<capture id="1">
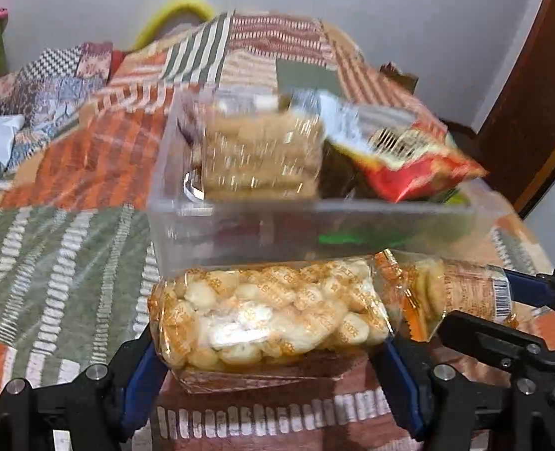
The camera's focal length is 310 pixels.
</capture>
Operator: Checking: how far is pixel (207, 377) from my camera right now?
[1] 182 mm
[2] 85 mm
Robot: 2
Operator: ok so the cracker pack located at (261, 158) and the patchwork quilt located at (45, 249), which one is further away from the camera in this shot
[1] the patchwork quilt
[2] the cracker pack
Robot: 1
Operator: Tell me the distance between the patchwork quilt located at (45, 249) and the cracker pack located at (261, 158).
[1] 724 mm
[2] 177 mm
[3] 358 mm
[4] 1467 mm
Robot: 2
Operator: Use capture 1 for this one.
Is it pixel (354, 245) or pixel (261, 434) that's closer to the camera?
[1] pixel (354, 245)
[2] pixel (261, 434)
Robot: 2
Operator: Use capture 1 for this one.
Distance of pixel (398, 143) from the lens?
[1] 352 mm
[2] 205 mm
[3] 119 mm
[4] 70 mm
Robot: 2
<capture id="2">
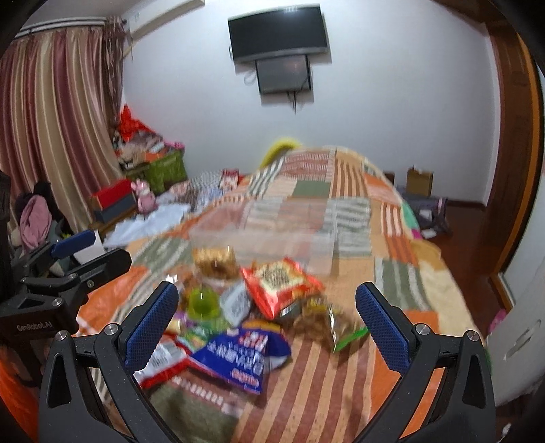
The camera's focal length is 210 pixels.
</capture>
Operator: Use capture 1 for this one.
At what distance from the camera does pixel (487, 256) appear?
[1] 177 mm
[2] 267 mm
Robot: 2
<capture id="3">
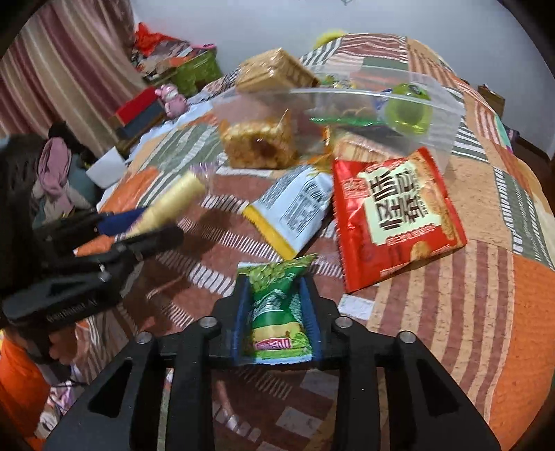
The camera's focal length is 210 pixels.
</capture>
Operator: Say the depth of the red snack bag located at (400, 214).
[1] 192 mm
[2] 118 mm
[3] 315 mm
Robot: 2
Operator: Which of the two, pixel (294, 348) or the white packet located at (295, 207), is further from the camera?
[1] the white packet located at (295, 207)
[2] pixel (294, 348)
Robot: 1
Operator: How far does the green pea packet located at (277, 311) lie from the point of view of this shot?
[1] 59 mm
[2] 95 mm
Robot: 2
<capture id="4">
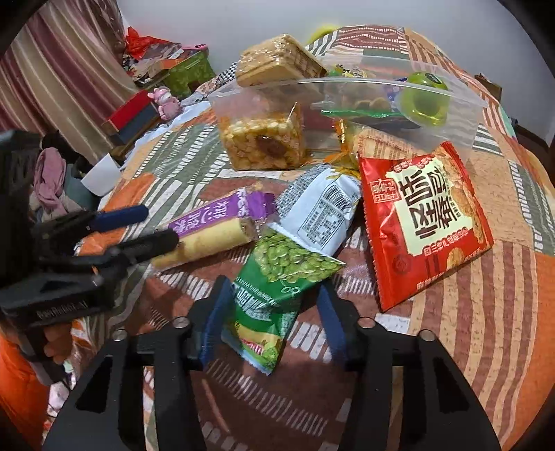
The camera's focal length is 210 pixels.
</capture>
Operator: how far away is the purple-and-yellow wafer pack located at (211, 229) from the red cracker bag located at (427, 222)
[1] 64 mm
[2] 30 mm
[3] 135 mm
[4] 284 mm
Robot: 3
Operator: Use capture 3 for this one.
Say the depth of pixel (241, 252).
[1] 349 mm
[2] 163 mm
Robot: 2
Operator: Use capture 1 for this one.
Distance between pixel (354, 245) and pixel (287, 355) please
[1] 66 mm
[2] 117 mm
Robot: 2
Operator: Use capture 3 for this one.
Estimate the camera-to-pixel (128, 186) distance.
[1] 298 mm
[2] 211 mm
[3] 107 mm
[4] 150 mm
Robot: 1
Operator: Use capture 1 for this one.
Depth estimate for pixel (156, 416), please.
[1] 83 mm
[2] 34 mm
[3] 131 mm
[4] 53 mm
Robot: 3
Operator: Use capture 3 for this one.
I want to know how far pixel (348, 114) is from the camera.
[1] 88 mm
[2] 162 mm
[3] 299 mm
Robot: 2
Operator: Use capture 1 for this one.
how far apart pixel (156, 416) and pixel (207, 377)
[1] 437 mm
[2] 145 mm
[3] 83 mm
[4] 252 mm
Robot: 3
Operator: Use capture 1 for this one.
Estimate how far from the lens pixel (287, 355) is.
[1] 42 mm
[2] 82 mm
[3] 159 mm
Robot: 2
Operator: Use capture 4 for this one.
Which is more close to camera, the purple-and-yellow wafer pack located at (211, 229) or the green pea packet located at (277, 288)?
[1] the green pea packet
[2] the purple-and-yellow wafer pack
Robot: 1
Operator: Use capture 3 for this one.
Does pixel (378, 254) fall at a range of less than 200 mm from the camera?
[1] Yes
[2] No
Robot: 1
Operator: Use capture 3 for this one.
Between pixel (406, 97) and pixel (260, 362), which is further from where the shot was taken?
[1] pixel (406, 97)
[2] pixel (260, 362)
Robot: 1
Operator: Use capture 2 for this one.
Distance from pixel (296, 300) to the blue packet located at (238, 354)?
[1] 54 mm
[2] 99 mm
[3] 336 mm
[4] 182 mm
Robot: 2
